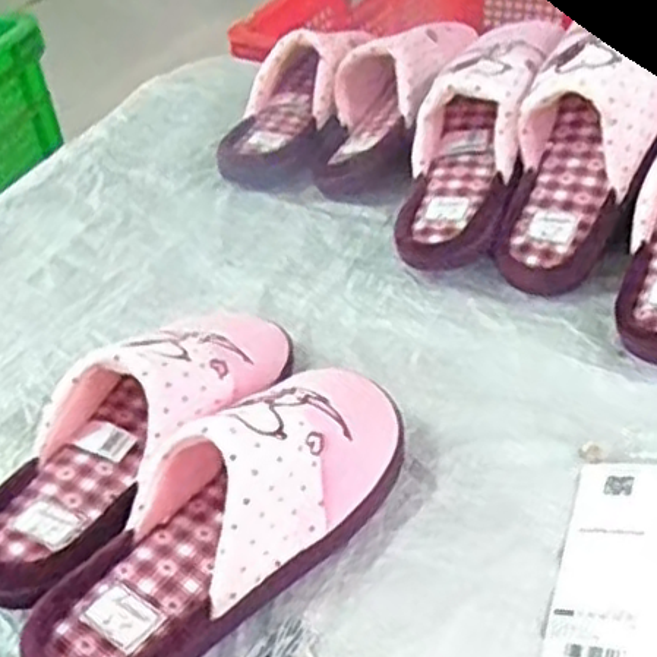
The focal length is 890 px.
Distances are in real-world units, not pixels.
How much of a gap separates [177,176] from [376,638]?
49.2 centimetres

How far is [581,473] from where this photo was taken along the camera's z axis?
0.50 m

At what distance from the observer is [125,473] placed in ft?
1.64

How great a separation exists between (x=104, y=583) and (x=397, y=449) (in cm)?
17.1

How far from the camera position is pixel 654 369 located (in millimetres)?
562

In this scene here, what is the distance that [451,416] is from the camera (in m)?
0.55

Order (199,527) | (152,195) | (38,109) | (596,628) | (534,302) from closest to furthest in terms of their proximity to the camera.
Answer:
(596,628)
(199,527)
(534,302)
(152,195)
(38,109)

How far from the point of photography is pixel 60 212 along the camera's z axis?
2.501ft

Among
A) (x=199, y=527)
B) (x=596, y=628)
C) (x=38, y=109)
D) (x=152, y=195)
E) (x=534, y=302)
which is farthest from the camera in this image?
(x=38, y=109)

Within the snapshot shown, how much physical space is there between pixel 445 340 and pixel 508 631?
0.23 meters

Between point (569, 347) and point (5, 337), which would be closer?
point (569, 347)

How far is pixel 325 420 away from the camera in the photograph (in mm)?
472

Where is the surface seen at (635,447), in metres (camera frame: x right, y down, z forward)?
(0.180, 0.069, 0.516)

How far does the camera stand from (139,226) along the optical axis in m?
0.74

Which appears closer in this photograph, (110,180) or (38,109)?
(110,180)

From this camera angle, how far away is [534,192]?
64.8cm

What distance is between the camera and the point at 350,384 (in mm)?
527

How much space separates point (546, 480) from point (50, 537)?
0.28 metres

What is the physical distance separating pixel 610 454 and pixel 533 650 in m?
0.14

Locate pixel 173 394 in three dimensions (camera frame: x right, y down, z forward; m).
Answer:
(-0.086, 0.036, 0.489)

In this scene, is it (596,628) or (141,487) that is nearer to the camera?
(596,628)

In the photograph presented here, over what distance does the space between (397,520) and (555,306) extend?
0.720 feet

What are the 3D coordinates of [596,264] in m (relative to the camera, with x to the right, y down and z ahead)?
(0.191, -0.046, 0.637)
